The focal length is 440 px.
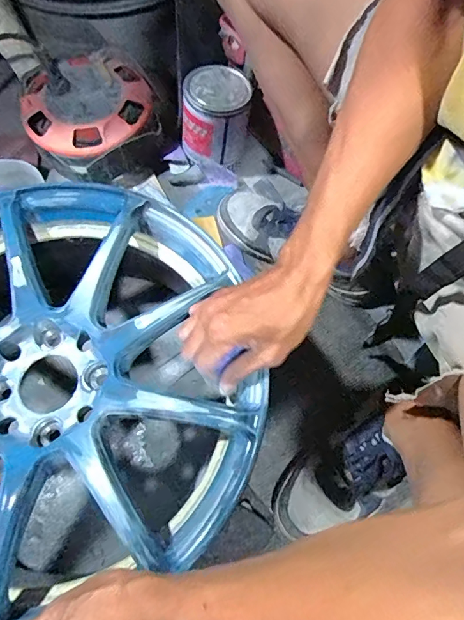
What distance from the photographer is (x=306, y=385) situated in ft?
2.028

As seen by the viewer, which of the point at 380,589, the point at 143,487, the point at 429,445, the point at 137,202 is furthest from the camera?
the point at 143,487

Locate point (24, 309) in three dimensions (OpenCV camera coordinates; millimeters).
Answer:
(-210, 0, 443)

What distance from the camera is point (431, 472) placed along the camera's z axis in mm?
363

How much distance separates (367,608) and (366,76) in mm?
343

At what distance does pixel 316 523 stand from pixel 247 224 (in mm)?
407

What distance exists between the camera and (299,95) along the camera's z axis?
19.15 inches

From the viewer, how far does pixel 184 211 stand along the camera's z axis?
710mm

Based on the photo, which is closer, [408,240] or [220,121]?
[408,240]

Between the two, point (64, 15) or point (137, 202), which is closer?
point (137, 202)

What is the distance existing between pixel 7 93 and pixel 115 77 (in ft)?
0.747

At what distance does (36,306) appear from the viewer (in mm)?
447

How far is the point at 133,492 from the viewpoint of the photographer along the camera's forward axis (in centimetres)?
54.1

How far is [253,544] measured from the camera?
0.532 meters

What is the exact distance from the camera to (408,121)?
0.330m

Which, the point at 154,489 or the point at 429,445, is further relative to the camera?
the point at 154,489

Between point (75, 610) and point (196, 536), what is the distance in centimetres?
10.0

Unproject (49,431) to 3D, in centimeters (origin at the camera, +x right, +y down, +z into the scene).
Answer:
(-18.0, 11.9, 43.2)

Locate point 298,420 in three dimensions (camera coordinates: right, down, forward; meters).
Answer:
(0.091, 0.152, 0.599)

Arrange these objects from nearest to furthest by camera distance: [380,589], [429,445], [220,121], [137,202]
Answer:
[380,589]
[429,445]
[137,202]
[220,121]

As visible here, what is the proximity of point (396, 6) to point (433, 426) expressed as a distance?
372 millimetres

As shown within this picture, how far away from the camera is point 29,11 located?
808mm

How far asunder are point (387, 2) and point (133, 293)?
47.4cm
